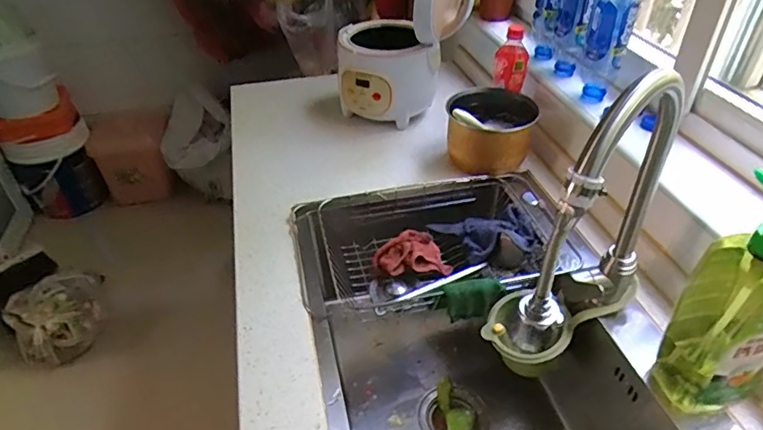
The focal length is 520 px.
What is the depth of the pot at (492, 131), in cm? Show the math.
Edge pixels: (445, 110), (539, 110)
Physical span ≈ 17.5 cm
Apparent span = 539 − 445 = 94 px
Distance from the camera = focal length × physical span / apparent span = 520 × 17.5 / 94 = 96.8 cm
